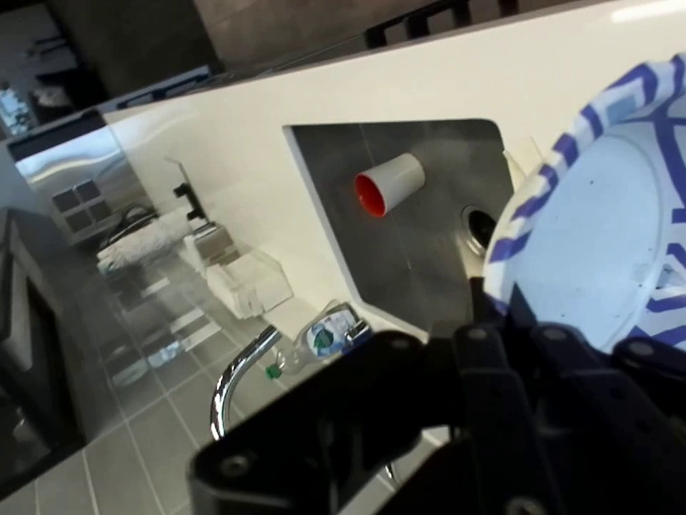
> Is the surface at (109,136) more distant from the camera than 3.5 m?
nope
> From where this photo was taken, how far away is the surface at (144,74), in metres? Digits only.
4.368
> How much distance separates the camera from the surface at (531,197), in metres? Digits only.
0.134
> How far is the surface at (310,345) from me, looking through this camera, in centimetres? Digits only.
109.8
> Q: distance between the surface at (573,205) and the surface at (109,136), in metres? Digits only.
2.837
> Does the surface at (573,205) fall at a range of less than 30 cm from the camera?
yep
